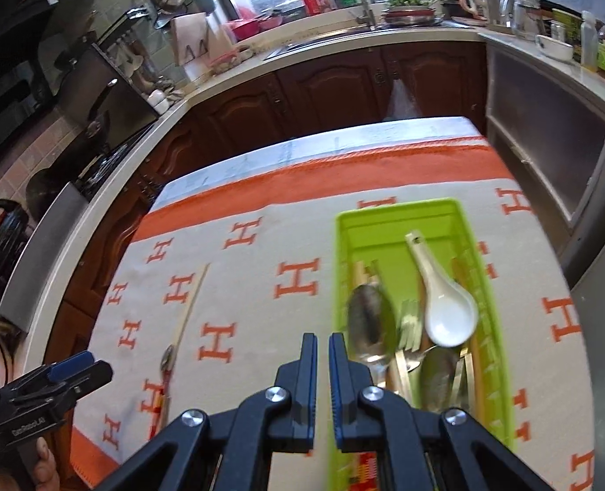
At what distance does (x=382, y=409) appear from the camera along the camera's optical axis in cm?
6.5

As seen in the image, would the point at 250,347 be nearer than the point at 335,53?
Yes

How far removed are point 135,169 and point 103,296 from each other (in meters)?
0.35

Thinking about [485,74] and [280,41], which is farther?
[280,41]

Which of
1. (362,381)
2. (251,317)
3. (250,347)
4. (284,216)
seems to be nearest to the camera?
(362,381)

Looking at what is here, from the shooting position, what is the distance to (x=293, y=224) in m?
0.33

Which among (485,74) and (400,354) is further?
(485,74)

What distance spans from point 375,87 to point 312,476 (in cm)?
100.5

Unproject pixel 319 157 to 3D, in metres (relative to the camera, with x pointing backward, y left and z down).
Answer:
(-0.417, -0.025, -0.142)

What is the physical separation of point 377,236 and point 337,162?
0.563ft

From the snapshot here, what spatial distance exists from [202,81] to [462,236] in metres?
1.25

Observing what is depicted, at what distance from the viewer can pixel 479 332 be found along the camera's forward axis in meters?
0.16

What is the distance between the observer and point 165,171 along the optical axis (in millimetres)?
764

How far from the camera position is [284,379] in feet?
0.29

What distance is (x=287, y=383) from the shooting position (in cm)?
8.5

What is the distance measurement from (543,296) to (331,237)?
0.759ft

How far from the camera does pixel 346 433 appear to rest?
0.202ft

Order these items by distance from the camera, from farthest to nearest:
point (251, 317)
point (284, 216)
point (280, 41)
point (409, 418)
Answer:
1. point (280, 41)
2. point (284, 216)
3. point (251, 317)
4. point (409, 418)

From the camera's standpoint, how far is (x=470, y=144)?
12.76 inches

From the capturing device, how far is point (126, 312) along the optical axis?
0.35 meters

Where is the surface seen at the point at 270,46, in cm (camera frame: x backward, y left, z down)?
(-110.3, 18.3, -103.2)

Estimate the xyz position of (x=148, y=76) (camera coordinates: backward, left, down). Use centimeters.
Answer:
(-88.1, 69.2, -76.9)
